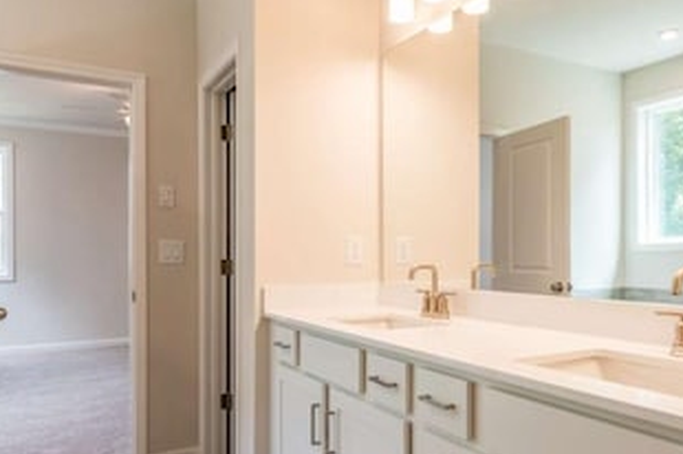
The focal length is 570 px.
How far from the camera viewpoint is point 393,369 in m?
1.47

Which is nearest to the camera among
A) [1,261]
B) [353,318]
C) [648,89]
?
[648,89]

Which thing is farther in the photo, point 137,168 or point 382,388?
point 137,168

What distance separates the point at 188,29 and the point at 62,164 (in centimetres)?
390

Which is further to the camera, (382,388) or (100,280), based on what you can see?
(100,280)

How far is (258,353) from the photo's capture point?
2.27 meters

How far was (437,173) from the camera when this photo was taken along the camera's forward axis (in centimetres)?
229

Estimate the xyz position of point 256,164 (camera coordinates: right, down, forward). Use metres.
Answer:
(-0.32, -0.24, 2.27)

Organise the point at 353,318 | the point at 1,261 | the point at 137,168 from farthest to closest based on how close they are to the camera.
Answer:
the point at 1,261 → the point at 137,168 → the point at 353,318

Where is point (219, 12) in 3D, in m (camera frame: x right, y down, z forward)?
(-0.56, -1.01, 2.79)

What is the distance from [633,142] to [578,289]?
449 millimetres

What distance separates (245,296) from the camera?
7.75 feet

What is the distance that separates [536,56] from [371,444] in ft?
4.38

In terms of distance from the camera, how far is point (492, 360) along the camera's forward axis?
48.1 inches

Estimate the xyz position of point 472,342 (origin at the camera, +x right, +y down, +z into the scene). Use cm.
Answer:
(36, 32, 151)

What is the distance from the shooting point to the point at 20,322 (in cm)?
611

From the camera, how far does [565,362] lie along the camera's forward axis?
4.27ft

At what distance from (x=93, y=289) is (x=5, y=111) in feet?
6.58

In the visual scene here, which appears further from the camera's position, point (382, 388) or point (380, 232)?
point (380, 232)

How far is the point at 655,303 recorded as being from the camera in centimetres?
142

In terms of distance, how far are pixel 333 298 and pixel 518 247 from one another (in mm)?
833

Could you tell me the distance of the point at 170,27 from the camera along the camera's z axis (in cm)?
312

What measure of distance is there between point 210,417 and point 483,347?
2.03m
